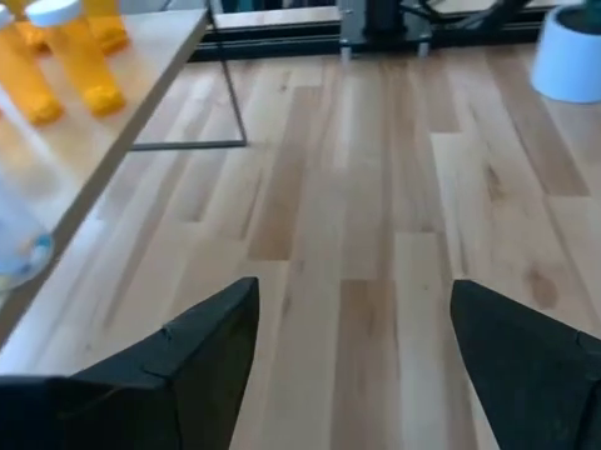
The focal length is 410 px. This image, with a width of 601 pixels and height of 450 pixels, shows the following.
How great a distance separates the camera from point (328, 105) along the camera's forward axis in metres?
0.502

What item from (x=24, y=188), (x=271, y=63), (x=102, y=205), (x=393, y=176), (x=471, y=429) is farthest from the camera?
(x=271, y=63)

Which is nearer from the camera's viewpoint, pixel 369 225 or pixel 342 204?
pixel 369 225

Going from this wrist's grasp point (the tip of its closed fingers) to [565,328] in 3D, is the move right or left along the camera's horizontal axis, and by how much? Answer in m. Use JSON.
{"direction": "right", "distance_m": 0.033}

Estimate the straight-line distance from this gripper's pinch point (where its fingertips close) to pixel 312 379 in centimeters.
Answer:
18.7

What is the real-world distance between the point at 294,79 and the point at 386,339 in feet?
1.307

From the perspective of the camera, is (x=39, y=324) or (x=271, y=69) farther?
(x=271, y=69)

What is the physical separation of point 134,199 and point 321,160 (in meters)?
0.197

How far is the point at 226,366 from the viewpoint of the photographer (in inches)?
3.16

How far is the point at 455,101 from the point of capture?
18.58 inches

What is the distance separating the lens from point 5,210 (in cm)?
16.4

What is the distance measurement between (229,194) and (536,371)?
36.8 cm

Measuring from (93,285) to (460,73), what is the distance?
486mm

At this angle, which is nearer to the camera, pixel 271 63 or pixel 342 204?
pixel 342 204

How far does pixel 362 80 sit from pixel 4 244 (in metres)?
0.462

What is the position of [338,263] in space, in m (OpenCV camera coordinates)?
(0.032, 0.032, 0.337)

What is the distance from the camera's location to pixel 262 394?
0.898 feet

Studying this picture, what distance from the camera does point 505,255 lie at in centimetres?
31.7

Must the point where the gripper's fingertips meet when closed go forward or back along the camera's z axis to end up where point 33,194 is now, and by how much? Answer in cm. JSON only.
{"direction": "forward", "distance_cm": 10.4}

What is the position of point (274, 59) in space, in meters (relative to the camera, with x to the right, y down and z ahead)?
(-0.037, -0.247, 0.609)

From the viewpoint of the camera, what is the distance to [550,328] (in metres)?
0.073

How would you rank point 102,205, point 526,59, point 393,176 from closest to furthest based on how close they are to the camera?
point 393,176 → point 102,205 → point 526,59

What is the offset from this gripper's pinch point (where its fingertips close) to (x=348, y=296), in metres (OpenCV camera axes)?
(0.020, 0.036, 0.205)

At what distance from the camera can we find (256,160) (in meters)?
0.446

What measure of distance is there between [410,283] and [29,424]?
0.300 metres

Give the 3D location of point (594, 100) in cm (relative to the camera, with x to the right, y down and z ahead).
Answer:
(33.2, -14.1, 43.4)

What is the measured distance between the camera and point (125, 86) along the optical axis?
28.1cm
